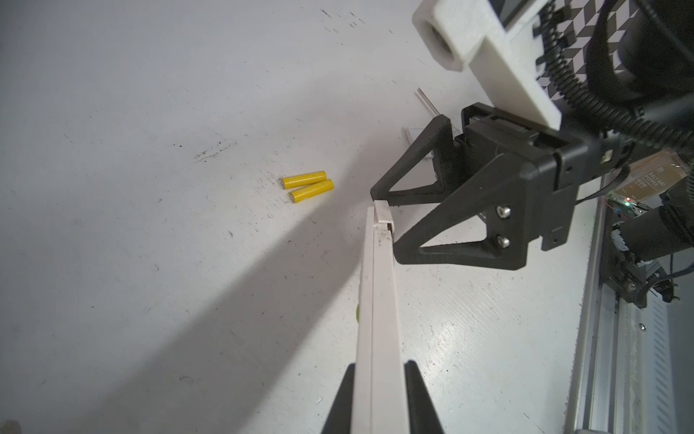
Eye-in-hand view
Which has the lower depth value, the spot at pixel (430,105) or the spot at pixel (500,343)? The spot at pixel (500,343).
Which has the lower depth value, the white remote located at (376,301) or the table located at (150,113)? The white remote.
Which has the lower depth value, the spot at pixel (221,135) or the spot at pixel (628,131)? The spot at pixel (628,131).
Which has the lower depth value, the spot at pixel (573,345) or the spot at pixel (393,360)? The spot at pixel (393,360).
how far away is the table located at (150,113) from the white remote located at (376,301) 285 millimeters.
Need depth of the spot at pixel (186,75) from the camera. 258 millimeters.
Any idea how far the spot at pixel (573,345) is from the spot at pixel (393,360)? 314 millimeters.
